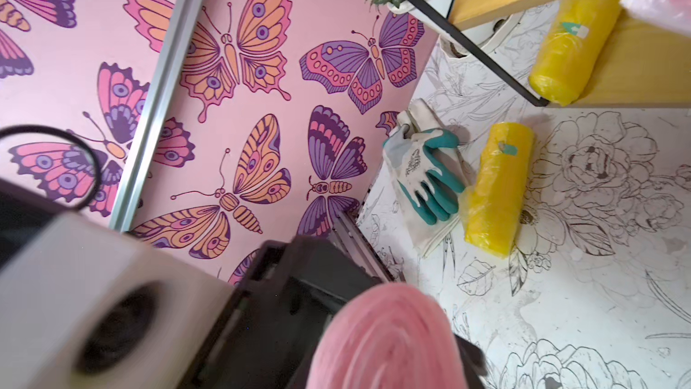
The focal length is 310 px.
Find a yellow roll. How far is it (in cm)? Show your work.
Position in the image: (570, 51)
Edges: (553, 23), (604, 46)
Size in pixels = √((604 - 553)² + (46 - 23)²) = 56 px
True size ≈ 5.4 cm
Depth = focal length × true size / size in pixels = 310 × 5.4 / 56 = 29.9 cm
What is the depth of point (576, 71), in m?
0.302
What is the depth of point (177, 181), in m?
0.550
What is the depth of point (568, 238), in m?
0.306
